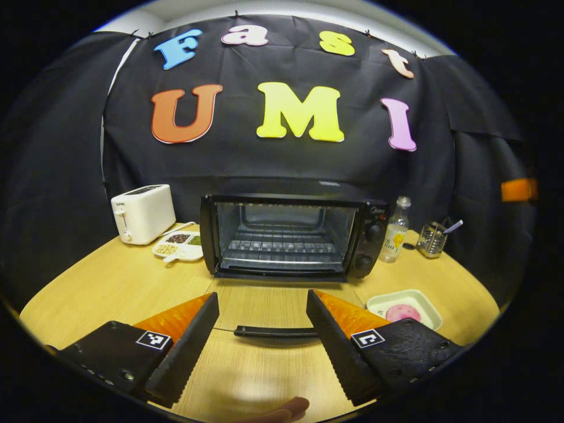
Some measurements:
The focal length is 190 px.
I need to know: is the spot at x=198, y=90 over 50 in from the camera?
no

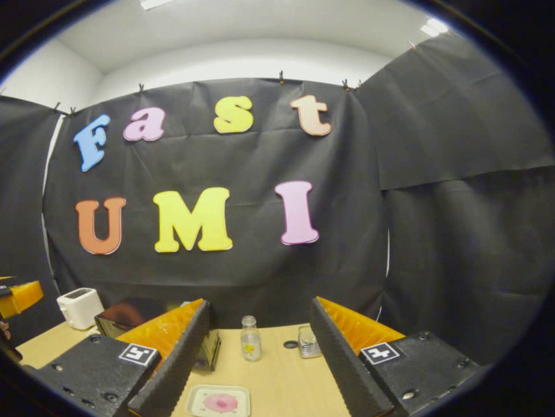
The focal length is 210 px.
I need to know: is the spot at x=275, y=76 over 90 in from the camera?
no

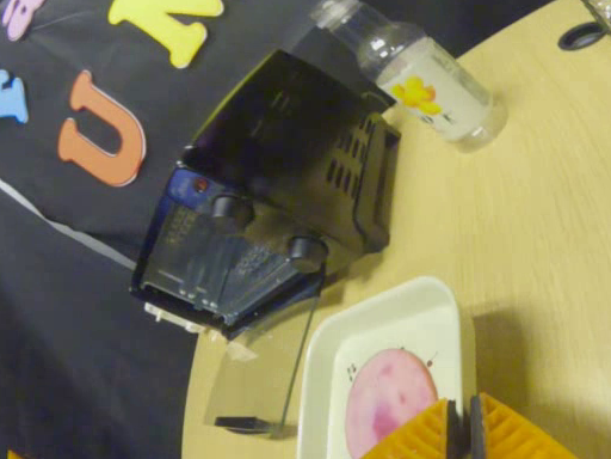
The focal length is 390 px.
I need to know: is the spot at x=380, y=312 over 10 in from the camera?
no

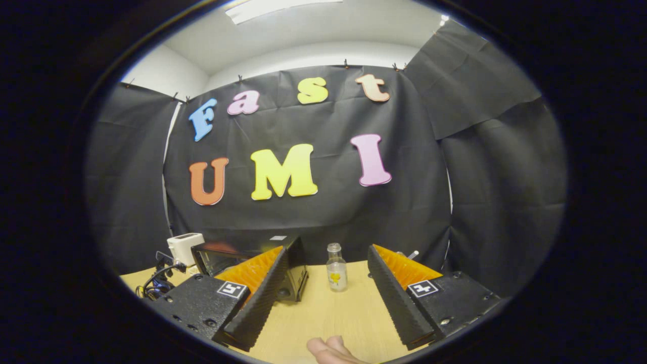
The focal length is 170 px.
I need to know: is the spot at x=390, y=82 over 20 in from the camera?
yes

